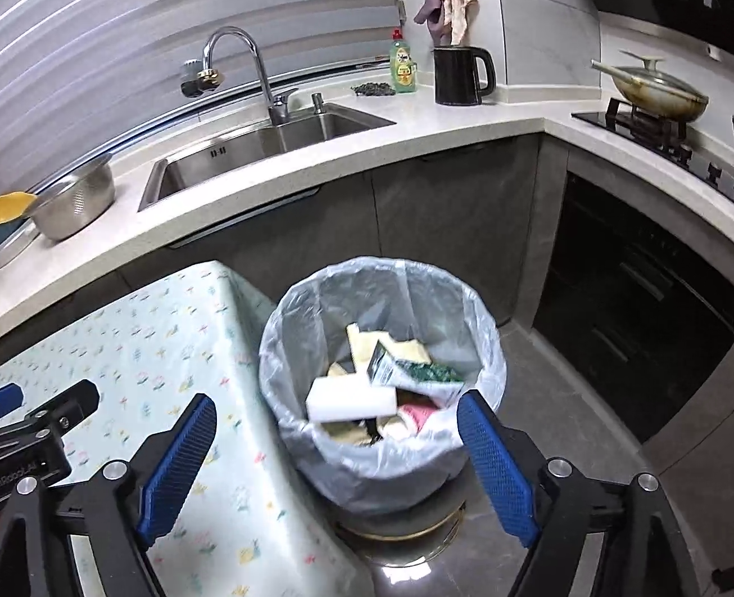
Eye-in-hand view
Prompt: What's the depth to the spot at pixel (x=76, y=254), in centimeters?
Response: The estimated depth of the spot at pixel (x=76, y=254) from the camera is 49.2 centimeters.

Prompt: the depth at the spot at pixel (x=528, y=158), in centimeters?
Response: The spot at pixel (x=528, y=158) lies at roughly 80.1 centimeters from the camera.

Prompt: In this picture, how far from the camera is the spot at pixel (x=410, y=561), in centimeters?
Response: Along the camera's viewing axis, the spot at pixel (x=410, y=561) is 71.9 centimeters out.

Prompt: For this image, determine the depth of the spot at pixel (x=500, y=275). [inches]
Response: The spot at pixel (x=500, y=275) sits 40.7 inches from the camera.

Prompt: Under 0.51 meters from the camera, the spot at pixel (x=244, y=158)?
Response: Nope.

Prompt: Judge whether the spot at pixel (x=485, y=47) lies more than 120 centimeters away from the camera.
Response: Nope.

